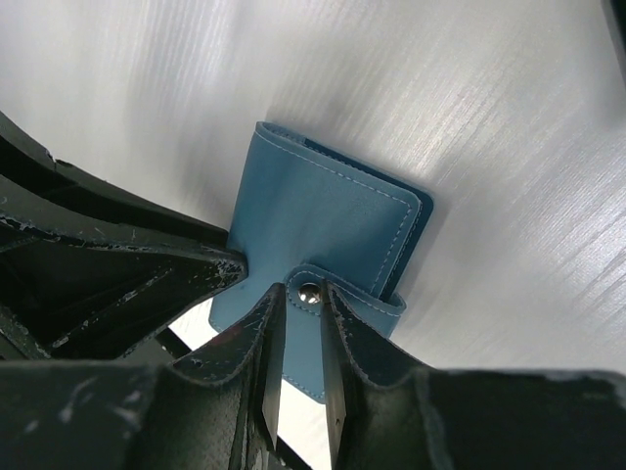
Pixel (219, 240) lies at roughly 18.1cm from the camera.
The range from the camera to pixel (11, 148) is 12.5cm.
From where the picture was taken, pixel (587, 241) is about 12.0cm away.
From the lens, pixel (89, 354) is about 14.4cm away.
